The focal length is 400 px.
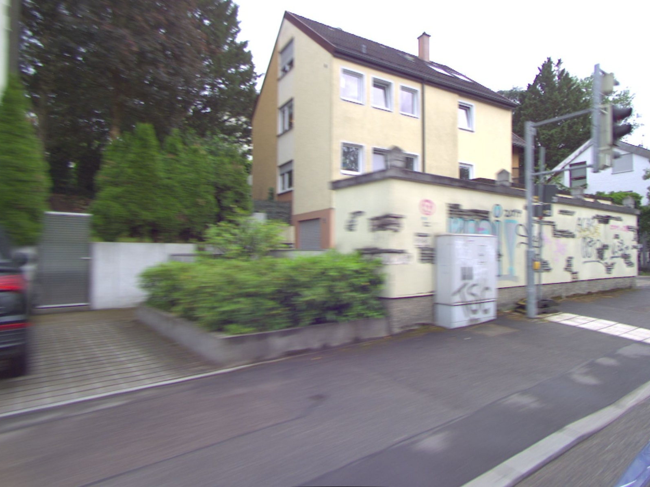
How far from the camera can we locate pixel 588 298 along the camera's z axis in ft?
25.9

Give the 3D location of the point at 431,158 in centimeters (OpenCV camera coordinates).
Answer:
(447, -341, 1670)

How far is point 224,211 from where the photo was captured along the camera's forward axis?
11084mm

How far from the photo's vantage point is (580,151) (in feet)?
105

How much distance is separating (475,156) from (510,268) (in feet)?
38.5

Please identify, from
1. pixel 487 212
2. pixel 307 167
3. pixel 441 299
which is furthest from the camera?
pixel 307 167

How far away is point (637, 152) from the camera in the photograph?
28560 millimetres

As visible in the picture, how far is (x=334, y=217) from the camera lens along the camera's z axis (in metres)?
7.26

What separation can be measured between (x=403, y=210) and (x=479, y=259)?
1534 millimetres

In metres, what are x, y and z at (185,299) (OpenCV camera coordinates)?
(-1.94, 0.75, 5.69)

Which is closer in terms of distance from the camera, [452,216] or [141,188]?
[452,216]

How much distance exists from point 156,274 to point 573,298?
860cm

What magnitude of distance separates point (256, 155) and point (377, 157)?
8027 mm

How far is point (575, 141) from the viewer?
46.8 m

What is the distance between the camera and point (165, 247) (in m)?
10.3

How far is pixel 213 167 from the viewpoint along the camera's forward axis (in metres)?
11.1

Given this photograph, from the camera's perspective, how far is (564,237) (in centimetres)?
887

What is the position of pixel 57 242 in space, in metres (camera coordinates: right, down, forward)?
(-5.80, -0.02, 8.99)

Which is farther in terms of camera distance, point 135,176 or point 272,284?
point 135,176

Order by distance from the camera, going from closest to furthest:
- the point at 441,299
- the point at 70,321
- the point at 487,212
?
the point at 441,299 < the point at 487,212 < the point at 70,321

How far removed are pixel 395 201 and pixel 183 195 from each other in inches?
249

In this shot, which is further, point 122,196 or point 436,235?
point 122,196

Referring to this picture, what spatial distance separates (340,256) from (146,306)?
358 cm
